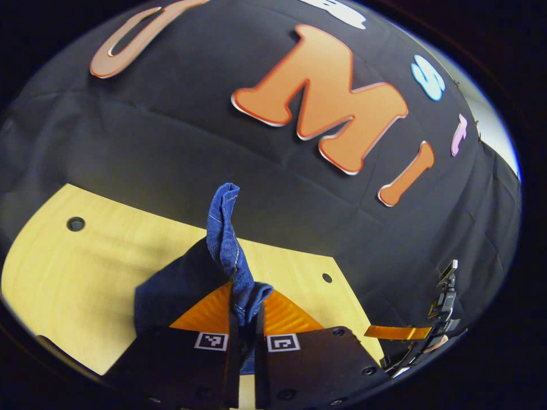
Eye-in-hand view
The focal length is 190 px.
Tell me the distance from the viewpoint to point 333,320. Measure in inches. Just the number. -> 20.3
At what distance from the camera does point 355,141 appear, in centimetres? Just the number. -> 39.6
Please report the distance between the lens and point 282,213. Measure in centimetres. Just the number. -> 56.4
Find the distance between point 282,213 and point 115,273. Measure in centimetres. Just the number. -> 50.6
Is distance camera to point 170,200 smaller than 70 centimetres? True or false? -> True
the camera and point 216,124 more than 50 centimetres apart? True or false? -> False
